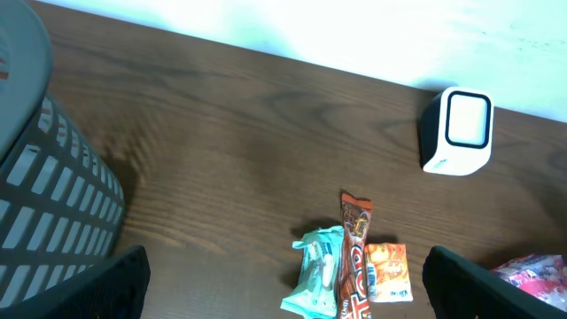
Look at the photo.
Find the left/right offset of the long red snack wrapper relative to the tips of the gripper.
Right: 10.9 cm.

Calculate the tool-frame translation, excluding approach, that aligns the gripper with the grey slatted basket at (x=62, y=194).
Left: 17.8 cm, down: 5.3 cm.

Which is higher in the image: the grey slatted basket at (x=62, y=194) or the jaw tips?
The grey slatted basket at (x=62, y=194).

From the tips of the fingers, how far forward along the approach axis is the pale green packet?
16.8 cm.

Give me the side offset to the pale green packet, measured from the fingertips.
Right: 3.3 cm.

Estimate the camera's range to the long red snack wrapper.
43.6 cm.

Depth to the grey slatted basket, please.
22.7 cm.

